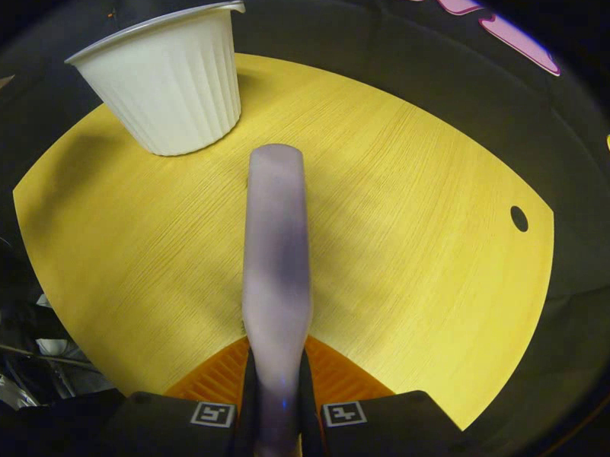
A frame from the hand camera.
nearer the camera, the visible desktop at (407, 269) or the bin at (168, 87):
The bin
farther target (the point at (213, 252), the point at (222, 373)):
The point at (213, 252)
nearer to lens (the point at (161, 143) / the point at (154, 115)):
The point at (154, 115)
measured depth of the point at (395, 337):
183 mm
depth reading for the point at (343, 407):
64 mm
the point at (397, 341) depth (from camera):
181 mm
